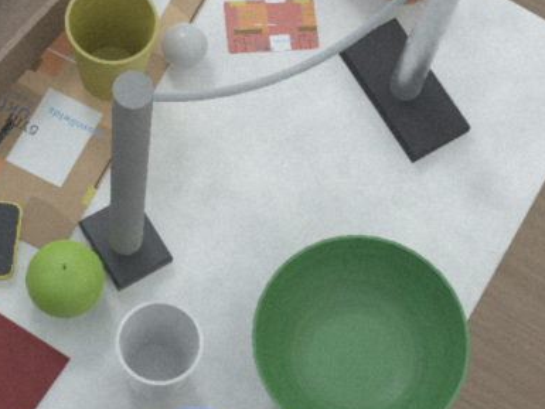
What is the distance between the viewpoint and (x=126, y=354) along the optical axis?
4.724 feet

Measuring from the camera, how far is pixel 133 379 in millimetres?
1397

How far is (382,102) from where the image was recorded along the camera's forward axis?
1.567 metres

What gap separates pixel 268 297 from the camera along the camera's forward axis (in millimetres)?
1456

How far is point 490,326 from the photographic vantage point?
2249mm

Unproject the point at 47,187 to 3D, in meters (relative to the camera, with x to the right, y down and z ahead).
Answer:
(-0.200, -0.015, 1.521)

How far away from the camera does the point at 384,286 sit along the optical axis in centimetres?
150.3

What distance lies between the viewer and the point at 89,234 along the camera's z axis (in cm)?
149.7

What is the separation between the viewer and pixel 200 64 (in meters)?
1.578

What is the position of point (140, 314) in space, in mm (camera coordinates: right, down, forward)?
(-108, 91, 1410)

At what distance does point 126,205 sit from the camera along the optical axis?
54.11 inches
